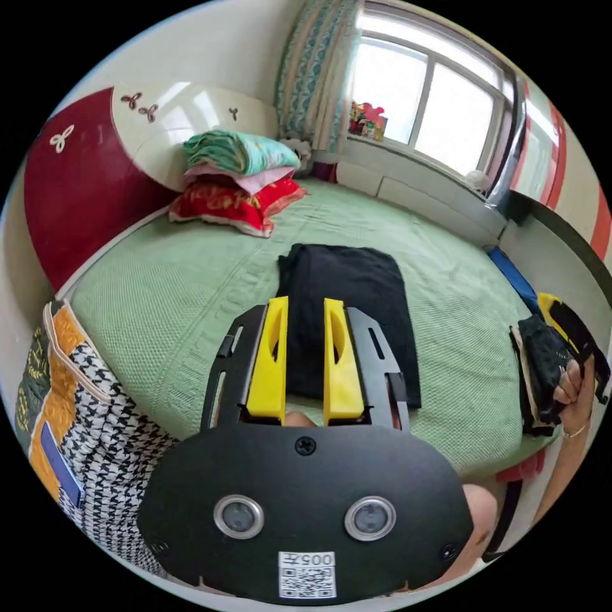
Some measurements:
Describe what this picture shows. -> A fisheye view of a bedroom shows a gripper with yellow fingers over folded black fabric on a green-covered bed, with a pile of bedding near the headboard, a bright window behind, and a person's hand at the right.
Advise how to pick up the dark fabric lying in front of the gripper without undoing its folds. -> Grip several layers together and lift slowly.
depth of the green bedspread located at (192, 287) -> about 29.0 cm
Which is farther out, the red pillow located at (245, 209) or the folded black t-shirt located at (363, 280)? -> the red pillow
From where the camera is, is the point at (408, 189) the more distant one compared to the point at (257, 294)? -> yes
